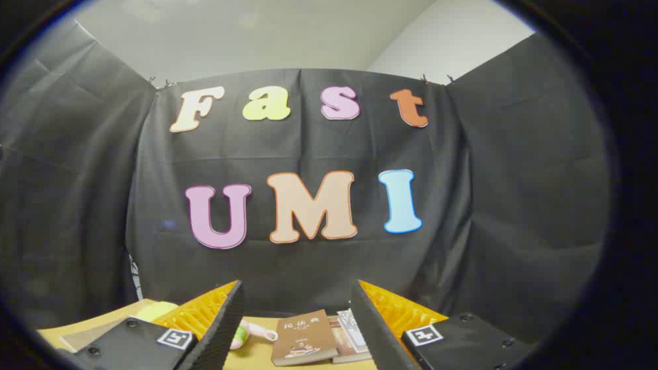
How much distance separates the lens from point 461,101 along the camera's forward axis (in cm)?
98.0

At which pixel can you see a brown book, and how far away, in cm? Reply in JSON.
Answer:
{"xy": [304, 338], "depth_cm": 42.8}

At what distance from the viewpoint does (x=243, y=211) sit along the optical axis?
2.725ft

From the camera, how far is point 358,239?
85.2 centimetres

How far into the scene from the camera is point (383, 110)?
99.2 centimetres

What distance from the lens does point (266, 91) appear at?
0.954 metres

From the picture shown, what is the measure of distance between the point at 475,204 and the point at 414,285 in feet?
1.744

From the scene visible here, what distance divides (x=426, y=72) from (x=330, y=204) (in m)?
1.176

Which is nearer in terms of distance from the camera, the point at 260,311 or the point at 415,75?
the point at 260,311

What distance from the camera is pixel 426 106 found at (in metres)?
1.034

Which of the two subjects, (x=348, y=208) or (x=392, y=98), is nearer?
(x=348, y=208)

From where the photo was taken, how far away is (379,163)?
93.1 cm

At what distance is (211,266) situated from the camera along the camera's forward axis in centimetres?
75.9

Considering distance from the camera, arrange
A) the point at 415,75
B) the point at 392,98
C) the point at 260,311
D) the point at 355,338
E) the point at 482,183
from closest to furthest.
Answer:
1. the point at 355,338
2. the point at 260,311
3. the point at 482,183
4. the point at 392,98
5. the point at 415,75

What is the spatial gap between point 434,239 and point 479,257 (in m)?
0.270

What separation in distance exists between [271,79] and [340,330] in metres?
1.271

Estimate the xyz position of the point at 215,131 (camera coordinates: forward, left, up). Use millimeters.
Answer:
(888, 520, 300)

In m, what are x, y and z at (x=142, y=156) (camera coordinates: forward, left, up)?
(0.778, 0.925, 0.192)
